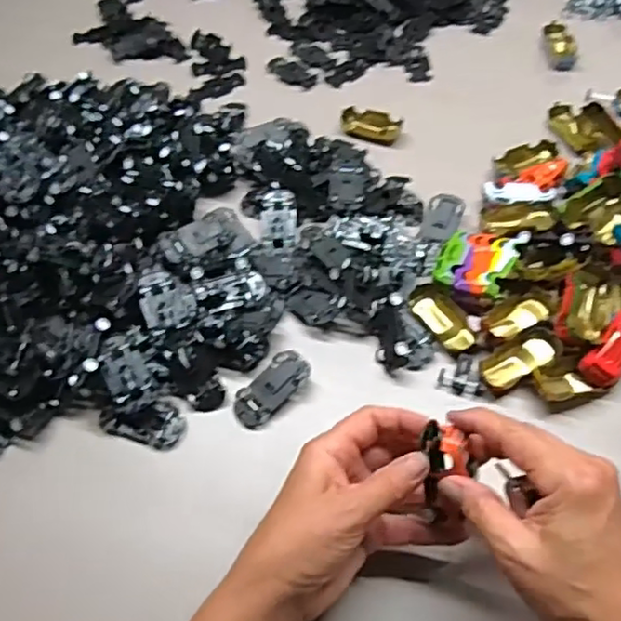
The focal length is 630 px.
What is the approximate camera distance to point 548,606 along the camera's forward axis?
29.8cm

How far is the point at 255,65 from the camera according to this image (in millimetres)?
730

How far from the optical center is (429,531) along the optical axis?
0.381 meters

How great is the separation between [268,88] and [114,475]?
17.67 inches

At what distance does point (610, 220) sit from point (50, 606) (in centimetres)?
55.7

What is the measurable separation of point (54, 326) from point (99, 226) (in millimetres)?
91

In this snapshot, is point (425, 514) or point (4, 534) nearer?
point (425, 514)

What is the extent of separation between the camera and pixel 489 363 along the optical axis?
1.565 feet

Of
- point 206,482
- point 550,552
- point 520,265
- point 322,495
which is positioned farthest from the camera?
point 520,265

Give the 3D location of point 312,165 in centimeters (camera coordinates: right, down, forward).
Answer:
(0.2, -13.7, 59.2)

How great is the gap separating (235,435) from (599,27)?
0.648 m

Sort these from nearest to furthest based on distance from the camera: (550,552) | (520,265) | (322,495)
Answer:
(550,552), (322,495), (520,265)

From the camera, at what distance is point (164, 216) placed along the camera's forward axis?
54.9 centimetres

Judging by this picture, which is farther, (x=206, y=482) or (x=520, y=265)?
(x=520, y=265)

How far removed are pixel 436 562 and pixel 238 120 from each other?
0.481 m

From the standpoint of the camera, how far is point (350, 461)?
37.6 centimetres

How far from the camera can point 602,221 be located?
54.4 centimetres

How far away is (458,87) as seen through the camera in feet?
2.284

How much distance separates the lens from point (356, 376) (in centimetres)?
49.4

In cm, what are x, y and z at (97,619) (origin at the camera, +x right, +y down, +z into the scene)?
(-16.6, 24.0, 48.7)

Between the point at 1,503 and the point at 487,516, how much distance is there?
0.365 metres

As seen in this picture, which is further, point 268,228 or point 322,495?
point 268,228

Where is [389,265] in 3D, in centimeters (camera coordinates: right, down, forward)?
(6.6, -3.8, 52.6)
